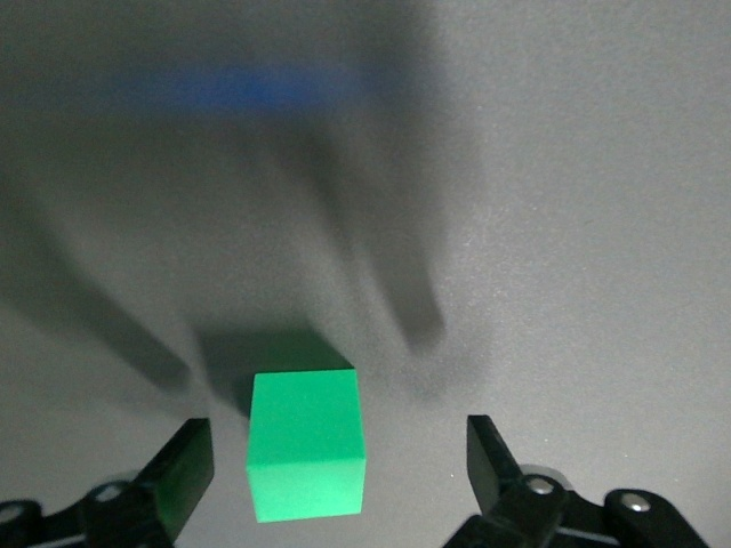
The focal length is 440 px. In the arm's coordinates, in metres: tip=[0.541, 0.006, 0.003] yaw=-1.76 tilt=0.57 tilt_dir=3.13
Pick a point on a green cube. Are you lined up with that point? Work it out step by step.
Green cube: pixel (305, 462)
Spot straight below the gripper: (341, 446)
Gap right in the image ≈ -0.011 m
Gap up in the image ≈ 0.029 m (measured parallel to the ground, though from here the point appears below the landing spot)
Image right, in the arm's axes = (cos(yaw), sin(yaw)) = (cos(-1.76), sin(-1.76)) = (-0.188, -0.982)
Image up, in the arm's axes = (-sin(yaw), cos(yaw)) = (0.982, -0.188)
Move = gap right * image right + gap up * image up = -0.011 * (-0.188, -0.982) + 0.029 * (0.982, -0.188) = (0.031, 0.005) m
Goal = tip + move = (0.541, 0.006) + (0.031, 0.005) = (0.572, 0.011) m
Length of the move = sqrt(0.031^2 + 0.005^2) = 0.031 m
Lined up (within 0.02 m)? 0.031 >= 0.02, so no
